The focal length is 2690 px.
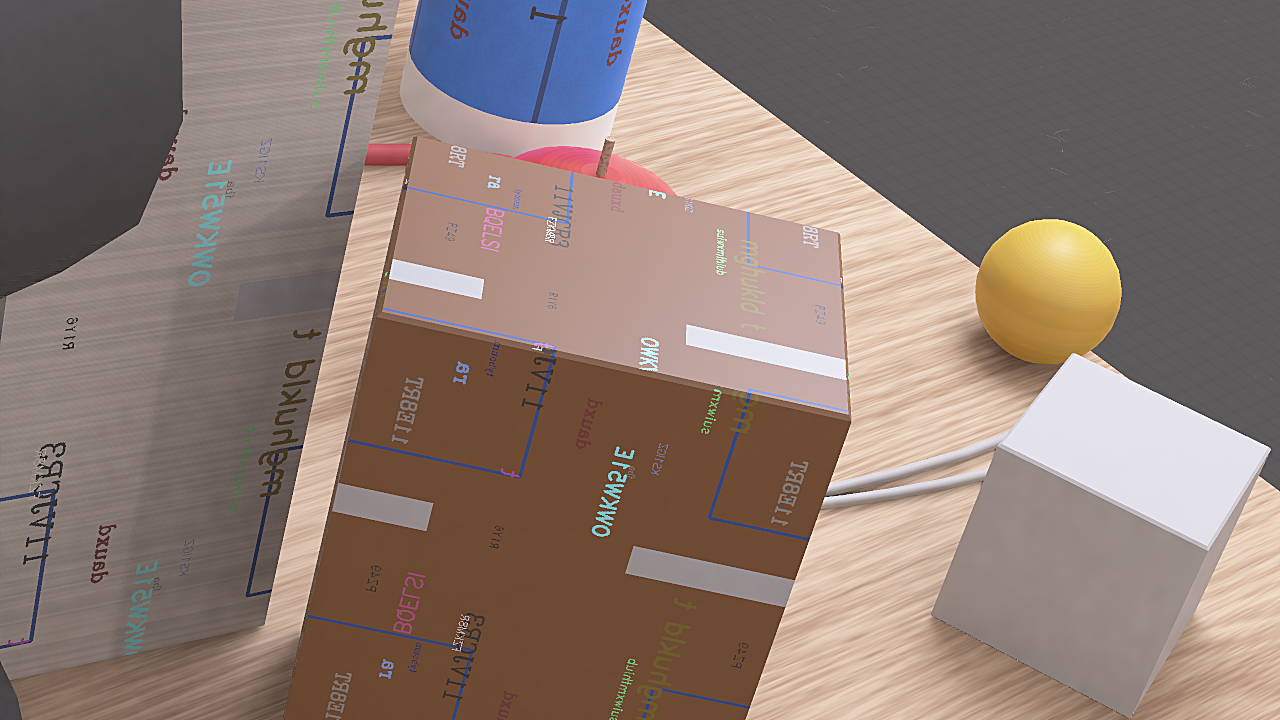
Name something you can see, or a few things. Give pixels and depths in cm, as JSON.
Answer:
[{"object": "box", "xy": [574, 453], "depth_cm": 48.8}, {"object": "cube", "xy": [1098, 532], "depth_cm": 62.5}]

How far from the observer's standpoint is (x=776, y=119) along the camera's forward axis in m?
0.848

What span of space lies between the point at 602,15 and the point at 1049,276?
0.479 ft

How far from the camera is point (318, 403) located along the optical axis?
0.667 meters

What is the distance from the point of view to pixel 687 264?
0.511 m

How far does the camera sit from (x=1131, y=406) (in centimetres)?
65.5

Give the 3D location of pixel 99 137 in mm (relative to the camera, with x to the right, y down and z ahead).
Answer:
(-83, -34, 414)

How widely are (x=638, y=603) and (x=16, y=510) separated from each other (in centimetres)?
12.7

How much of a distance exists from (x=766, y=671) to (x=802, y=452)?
0.150m

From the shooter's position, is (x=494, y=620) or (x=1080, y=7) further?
(x=1080, y=7)

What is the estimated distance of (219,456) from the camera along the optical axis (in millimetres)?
555

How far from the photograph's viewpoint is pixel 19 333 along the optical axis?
507 mm

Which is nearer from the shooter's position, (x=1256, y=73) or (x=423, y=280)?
(x=423, y=280)

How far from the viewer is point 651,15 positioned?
2.441 m

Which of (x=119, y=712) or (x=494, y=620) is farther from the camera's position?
(x=119, y=712)

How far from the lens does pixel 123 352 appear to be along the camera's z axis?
1.718 ft

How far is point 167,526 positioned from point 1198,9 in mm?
2328

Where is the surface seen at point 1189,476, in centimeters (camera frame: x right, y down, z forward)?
(13.0, 2.8, 63.6)
